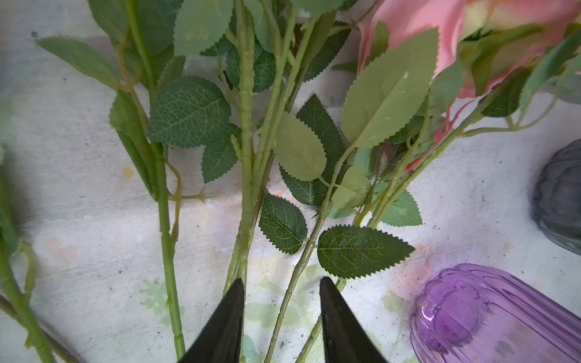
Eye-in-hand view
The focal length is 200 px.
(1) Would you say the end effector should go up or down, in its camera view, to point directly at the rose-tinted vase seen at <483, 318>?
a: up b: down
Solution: b
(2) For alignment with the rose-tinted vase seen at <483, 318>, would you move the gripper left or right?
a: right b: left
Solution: a
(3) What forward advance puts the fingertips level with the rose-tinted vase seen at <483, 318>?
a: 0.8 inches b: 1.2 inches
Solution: a
